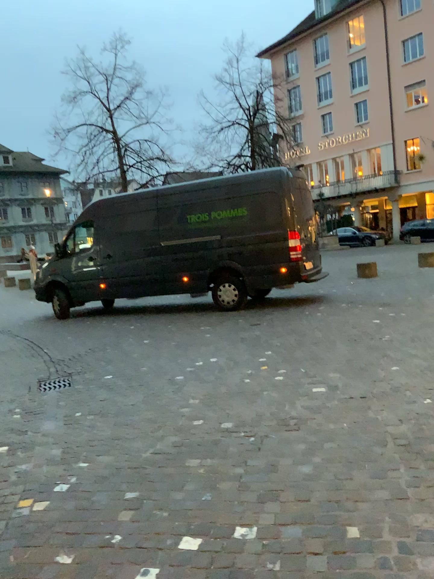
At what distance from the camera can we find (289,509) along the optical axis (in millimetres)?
2416

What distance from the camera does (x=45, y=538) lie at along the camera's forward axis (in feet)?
7.88

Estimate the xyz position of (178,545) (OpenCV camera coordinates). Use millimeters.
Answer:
(-173, 1211, 2217)

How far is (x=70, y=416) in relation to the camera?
432cm

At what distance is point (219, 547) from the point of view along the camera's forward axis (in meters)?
2.17

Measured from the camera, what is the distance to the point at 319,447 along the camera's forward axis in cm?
306

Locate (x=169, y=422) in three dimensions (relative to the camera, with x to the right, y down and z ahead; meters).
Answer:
(-0.37, 1.12, 3.85)

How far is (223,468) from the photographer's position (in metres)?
2.94

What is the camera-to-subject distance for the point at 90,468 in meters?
3.17

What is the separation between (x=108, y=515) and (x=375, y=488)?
55.5 inches

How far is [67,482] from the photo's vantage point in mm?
3004

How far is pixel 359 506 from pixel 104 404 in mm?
2824

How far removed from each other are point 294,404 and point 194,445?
989 mm

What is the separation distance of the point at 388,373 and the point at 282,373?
3.37 ft

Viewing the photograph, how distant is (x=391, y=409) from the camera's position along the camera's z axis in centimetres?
354

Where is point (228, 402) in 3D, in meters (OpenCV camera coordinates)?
(0.11, 1.04, 4.18)
